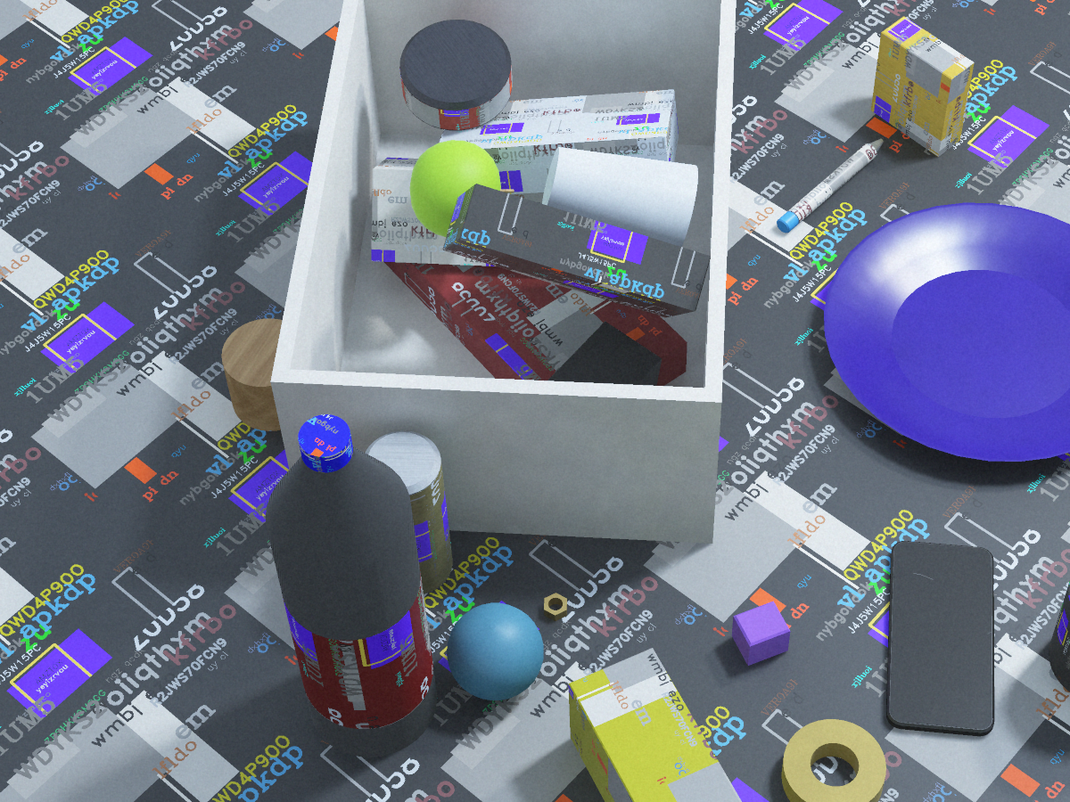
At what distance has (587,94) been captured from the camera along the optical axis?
1.756m

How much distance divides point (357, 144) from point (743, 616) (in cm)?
49.0

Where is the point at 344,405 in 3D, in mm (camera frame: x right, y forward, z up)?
(-128, 1463, -3)

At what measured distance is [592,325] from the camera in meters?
1.633

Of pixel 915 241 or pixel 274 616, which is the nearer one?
pixel 274 616

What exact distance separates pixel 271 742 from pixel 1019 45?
0.884 metres

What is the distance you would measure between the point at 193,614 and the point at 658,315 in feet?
1.301

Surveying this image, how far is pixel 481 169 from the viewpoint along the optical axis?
5.167 ft

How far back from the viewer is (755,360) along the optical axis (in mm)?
1660

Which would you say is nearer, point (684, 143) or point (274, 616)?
point (274, 616)

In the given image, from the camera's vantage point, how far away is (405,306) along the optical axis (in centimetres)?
169.9

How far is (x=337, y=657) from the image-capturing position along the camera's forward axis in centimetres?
136.2

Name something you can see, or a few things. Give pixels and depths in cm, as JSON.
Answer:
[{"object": "marker", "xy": [828, 186], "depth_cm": 174.8}, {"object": "phone", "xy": [941, 639], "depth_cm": 149.9}]

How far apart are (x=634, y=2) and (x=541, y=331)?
267 mm

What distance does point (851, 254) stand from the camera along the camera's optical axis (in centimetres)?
169.0

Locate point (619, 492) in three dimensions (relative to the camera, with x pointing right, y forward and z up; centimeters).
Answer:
(5.9, 151.9, -6.4)

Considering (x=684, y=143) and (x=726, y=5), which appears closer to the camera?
(x=726, y=5)

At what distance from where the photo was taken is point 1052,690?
4.863ft
